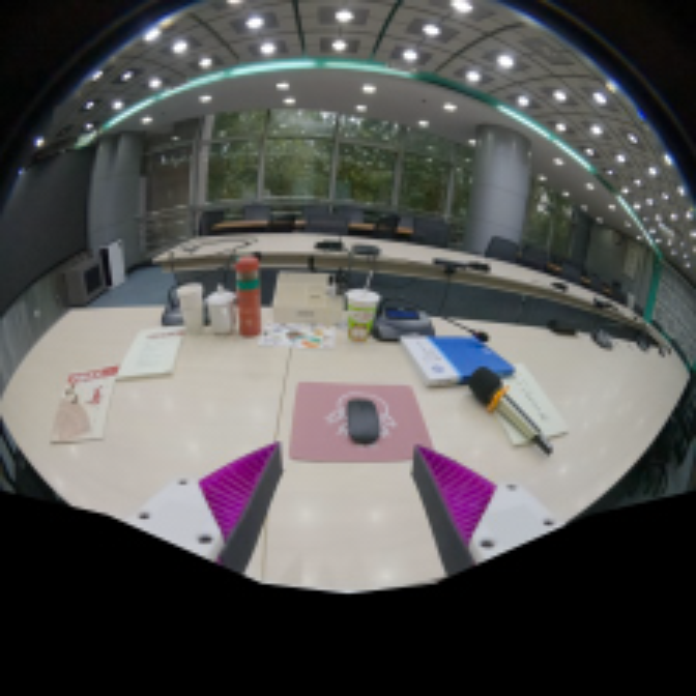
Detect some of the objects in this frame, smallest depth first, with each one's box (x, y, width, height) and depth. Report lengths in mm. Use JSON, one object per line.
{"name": "pink mouse pad", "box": [289, 382, 143, 81], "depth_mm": 497}
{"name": "black computer mouse", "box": [345, 398, 34, 46], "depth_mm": 511}
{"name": "black microphone", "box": [469, 367, 84, 87], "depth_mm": 556}
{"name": "paper booklet", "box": [118, 326, 65, 53], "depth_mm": 607}
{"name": "paper booklet", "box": [494, 364, 75, 80], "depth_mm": 623}
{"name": "red bottle", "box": [236, 255, 25, 84], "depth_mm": 656}
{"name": "white paper cup", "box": [177, 283, 25, 49], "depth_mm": 660}
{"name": "white jar", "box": [205, 286, 31, 50], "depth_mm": 685}
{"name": "blue folder", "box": [401, 336, 115, 49], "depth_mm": 693}
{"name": "white paper cup", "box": [345, 289, 34, 53], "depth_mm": 707}
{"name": "paper booklet", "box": [258, 323, 78, 25], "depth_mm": 773}
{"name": "beige box", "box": [273, 270, 72, 56], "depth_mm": 859}

